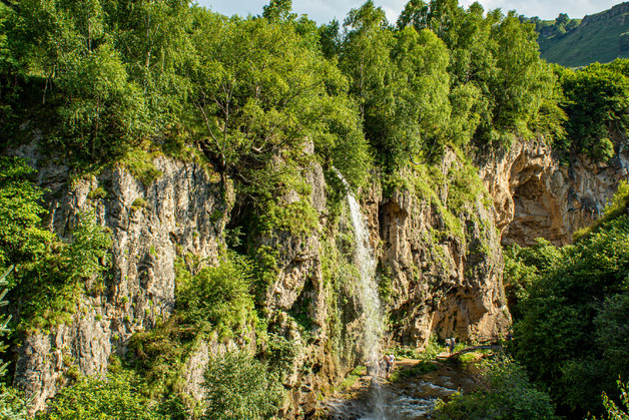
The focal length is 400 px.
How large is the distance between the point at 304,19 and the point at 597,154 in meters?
38.2

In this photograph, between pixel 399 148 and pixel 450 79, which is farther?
pixel 450 79

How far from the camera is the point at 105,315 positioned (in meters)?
14.5

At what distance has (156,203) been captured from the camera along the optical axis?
54.6ft

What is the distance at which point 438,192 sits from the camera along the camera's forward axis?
33.4 metres

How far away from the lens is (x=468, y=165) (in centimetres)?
3749

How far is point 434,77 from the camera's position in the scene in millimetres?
32618

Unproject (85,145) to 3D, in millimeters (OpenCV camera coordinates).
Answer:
(-9087, -2552, 16135)

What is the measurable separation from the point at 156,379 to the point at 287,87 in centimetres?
1439

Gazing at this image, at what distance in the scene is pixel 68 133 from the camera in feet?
53.1

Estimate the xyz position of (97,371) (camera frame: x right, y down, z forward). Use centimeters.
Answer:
(-731, 545, 1368)

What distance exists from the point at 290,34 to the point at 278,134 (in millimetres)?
5605

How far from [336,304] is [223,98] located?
43.3ft

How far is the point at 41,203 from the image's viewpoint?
14972 mm

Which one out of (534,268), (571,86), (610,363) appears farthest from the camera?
(571,86)

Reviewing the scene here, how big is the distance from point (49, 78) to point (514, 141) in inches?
1603

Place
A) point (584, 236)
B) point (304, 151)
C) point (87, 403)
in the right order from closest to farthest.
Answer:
point (87, 403), point (304, 151), point (584, 236)

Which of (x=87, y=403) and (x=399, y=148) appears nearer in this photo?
(x=87, y=403)

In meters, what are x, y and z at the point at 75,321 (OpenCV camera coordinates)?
(-8.06, 3.76, 13.71)

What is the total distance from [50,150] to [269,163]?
950cm

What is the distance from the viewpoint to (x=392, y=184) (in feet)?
96.8

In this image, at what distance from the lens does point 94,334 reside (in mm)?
14004
